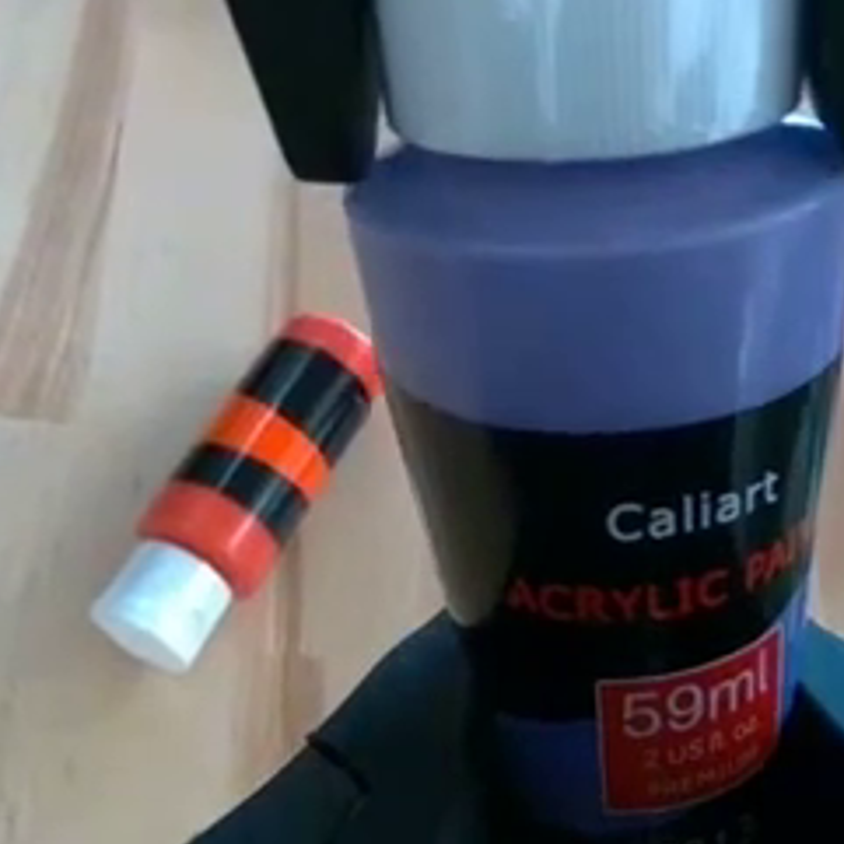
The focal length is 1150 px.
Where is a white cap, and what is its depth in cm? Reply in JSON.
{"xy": [162, 607], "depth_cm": 27.0}
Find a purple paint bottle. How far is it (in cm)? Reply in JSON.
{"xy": [604, 295], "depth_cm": 6.1}
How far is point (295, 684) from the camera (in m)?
0.297
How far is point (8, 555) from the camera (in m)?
0.291
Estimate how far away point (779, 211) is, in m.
0.061
